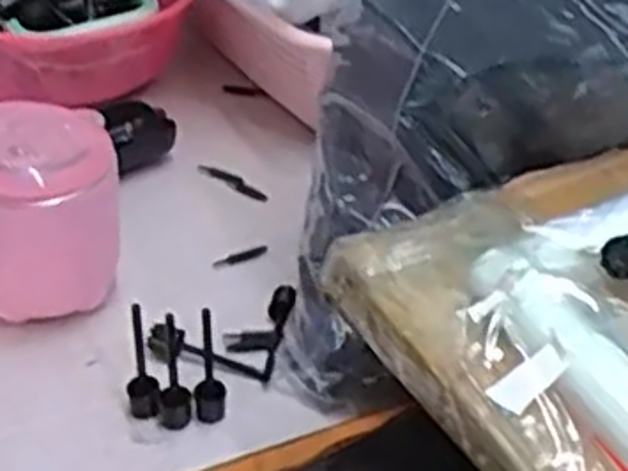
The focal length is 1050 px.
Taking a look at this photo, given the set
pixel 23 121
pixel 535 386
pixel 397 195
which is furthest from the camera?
pixel 23 121

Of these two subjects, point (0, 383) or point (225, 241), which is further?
point (225, 241)

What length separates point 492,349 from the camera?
0.33 metres

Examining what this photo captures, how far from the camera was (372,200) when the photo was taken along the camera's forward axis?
1.546 ft

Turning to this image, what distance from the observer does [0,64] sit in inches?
26.48

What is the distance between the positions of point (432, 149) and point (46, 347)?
0.751ft

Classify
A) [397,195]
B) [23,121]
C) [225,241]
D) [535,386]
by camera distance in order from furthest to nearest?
1. [225,241]
2. [23,121]
3. [397,195]
4. [535,386]

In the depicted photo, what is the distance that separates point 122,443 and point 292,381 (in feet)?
0.28

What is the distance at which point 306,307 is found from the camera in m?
0.52

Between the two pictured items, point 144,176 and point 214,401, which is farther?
point 144,176

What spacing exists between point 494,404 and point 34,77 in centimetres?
45.6

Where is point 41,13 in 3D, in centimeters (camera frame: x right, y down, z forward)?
(-17.6, -14.4, 68.5)

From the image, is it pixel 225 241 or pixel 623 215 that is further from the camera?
pixel 225 241

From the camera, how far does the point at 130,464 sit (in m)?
0.48

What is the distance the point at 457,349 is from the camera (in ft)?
1.10

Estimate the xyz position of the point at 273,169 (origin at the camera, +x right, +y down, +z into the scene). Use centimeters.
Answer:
(-2.6, -4.3, 67.3)

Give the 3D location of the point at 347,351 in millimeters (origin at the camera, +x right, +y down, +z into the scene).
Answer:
(16, 54, 492)

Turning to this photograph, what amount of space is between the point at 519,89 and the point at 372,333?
4.88 inches

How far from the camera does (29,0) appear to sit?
2.238 ft

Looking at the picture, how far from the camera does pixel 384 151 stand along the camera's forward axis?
0.47 metres

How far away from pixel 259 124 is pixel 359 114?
24.9 cm

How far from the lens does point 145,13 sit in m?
0.69

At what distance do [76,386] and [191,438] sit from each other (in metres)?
0.07
